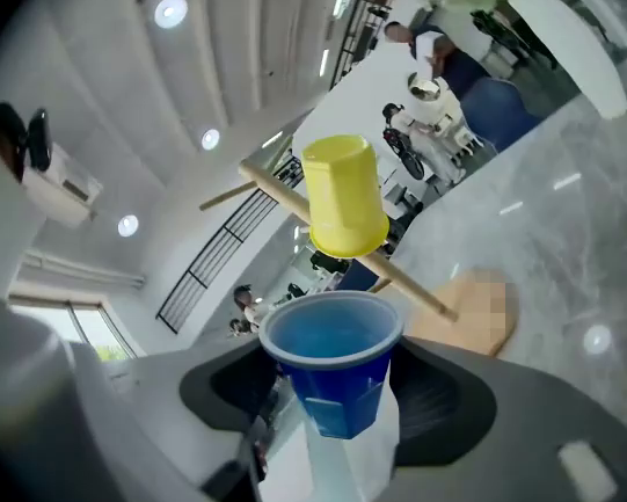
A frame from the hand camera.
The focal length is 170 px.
Input: Taking depth into account, what's the distance between the point at <224, 292> and the point at <263, 218>?
Output: 2.21 metres
Input: Estimate depth: the point at <248, 386>.
Output: 0.07 metres
Input: Estimate the true distance between the point at <274, 100> and the point at <319, 158>.
Output: 8.09 metres
